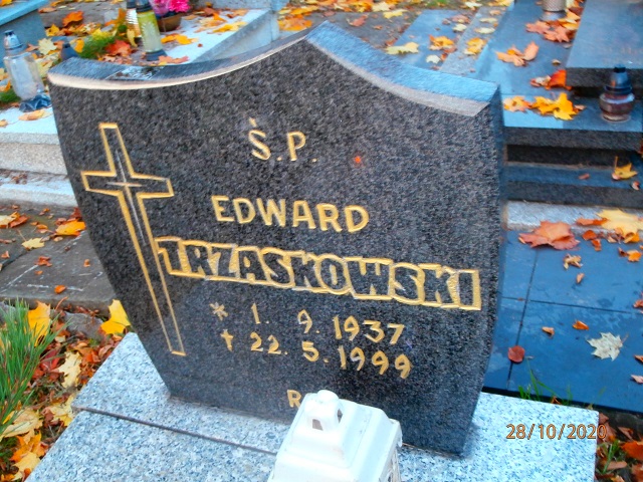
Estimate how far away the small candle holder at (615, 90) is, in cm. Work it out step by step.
Endpoints: (617, 66), (616, 121)
Actual size ~ 15.7 cm
Size in the image = sqrt((617 - 616)**2 + (121 - 66)**2) = 55 px
Focal length ~ 710 px
Distance from the camera = focal length * actual size / size in the image = 710 * 15.7 / 55 = 202.7 cm
